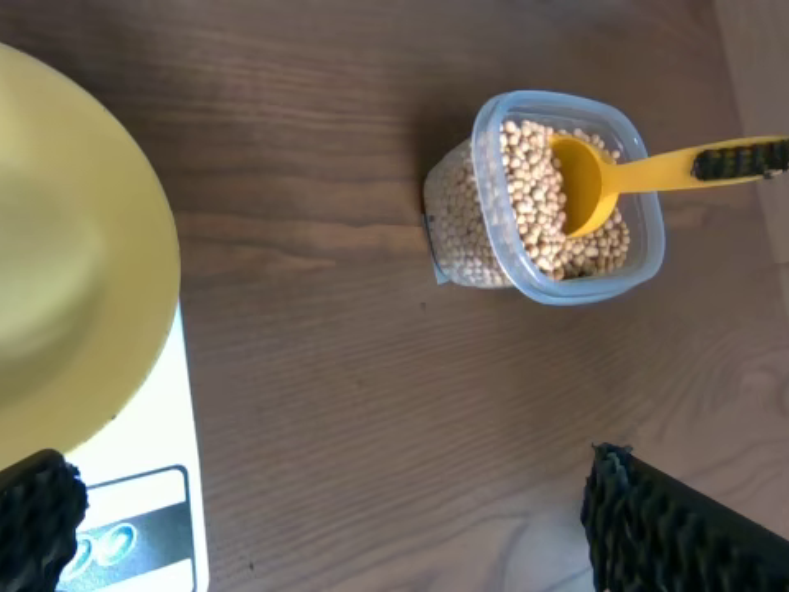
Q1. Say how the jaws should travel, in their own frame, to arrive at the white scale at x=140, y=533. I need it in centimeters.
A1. 7.5 centimeters to the left; 9.7 centimeters down; 7.1 centimeters forward

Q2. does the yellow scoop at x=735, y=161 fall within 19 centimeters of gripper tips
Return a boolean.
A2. false

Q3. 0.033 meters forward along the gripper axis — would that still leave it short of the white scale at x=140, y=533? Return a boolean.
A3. true

